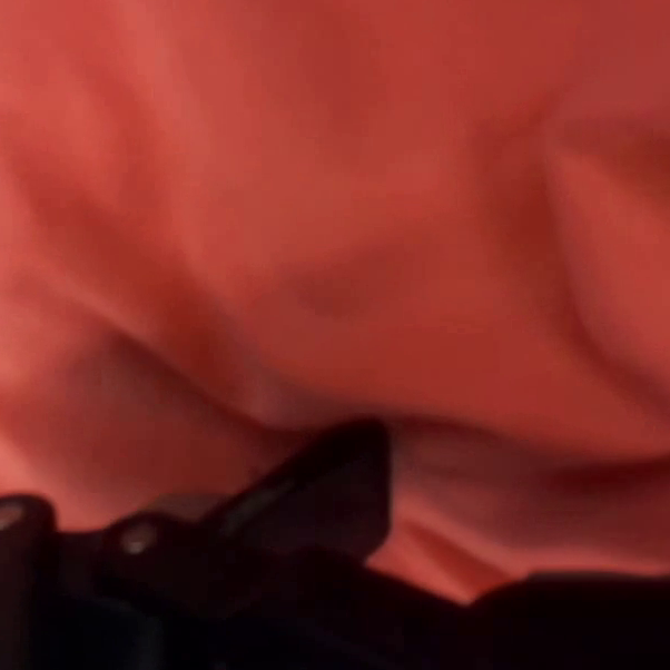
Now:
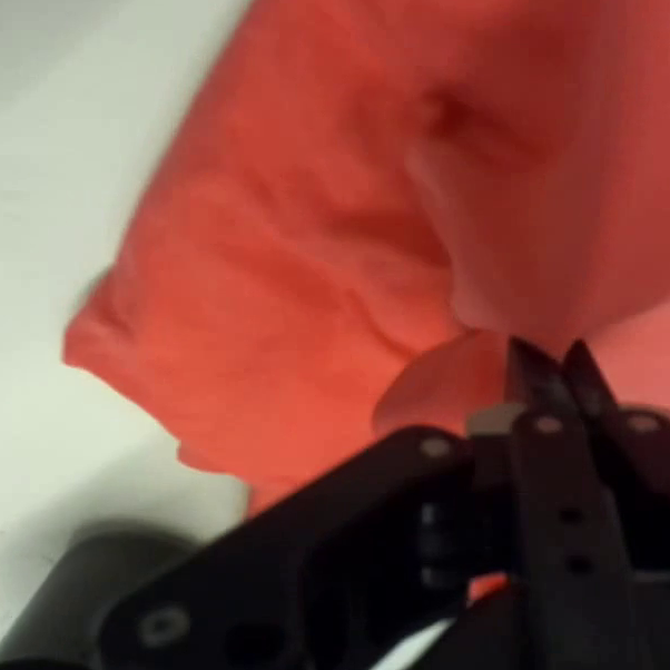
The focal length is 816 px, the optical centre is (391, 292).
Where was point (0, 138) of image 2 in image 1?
out of view
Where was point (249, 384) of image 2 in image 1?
out of view
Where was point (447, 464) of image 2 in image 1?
on the gripper
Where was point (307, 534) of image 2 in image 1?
on the gripper
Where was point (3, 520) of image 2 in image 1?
out of view
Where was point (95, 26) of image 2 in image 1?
out of view
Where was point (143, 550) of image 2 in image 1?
out of view
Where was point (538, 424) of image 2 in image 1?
on the gripper
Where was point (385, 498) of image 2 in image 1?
on the gripper
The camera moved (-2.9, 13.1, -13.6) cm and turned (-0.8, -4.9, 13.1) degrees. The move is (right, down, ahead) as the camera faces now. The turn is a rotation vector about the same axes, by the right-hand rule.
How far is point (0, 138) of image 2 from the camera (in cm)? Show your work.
Same point in image 1: out of view, so can't triangulate
Estimated depth ≈ 32.8 cm
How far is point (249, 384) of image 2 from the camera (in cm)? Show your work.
Same point in image 1: out of view, so can't triangulate
Estimated depth ≈ 33.5 cm
